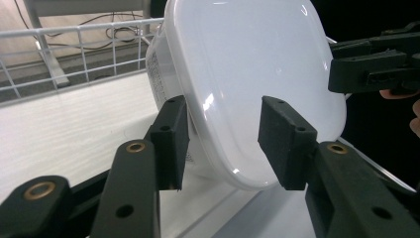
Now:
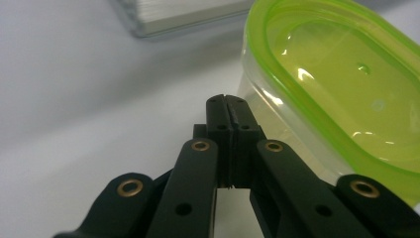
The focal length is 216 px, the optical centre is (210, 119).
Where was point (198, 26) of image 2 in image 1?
out of view
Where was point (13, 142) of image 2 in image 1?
out of view
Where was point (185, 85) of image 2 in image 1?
out of view
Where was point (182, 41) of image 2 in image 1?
out of view
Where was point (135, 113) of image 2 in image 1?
out of view
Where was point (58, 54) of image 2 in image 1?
out of view
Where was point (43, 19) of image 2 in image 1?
out of view
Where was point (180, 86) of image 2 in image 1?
out of view
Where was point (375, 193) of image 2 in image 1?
on the gripper
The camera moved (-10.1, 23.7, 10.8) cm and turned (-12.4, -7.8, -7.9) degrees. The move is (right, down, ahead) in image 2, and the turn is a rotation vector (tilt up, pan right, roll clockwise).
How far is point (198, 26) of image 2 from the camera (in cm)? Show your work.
In image 1: out of view, so can't triangulate
Depth: about 16.9 cm
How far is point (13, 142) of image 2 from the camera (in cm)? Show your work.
In image 1: out of view, so can't triangulate
Depth: about 10.5 cm
